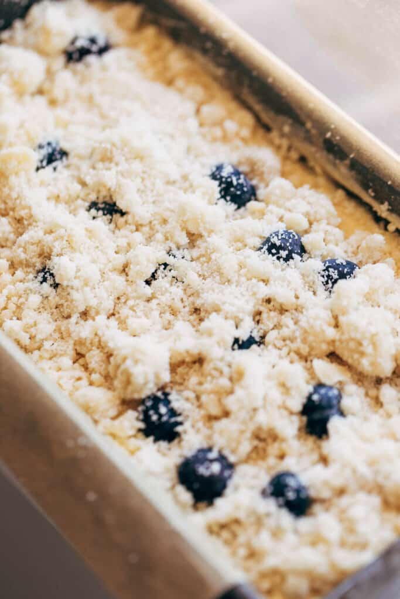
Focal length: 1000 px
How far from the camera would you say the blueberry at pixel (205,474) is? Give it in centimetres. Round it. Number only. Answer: 26
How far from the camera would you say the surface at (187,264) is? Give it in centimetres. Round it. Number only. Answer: 31
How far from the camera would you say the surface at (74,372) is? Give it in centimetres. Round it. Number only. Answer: 29
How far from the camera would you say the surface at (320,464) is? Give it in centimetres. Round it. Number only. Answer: 27
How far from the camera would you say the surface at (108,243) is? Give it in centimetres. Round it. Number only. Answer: 31
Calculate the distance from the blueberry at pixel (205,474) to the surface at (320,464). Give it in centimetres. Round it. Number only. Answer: 3
